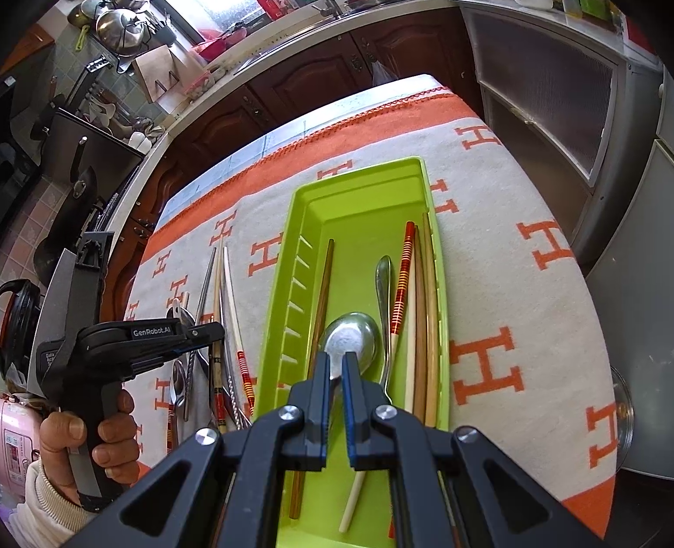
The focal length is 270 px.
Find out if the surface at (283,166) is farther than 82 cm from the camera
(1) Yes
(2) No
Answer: (2)
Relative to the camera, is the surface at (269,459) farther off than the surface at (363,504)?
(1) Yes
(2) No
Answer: (2)
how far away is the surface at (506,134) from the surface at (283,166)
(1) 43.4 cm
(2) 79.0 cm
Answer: (2)
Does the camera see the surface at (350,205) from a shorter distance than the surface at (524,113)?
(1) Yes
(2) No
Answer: (1)
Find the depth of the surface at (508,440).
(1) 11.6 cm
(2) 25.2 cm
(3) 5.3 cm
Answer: (1)
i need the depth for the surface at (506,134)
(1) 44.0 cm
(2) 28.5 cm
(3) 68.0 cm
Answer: (3)
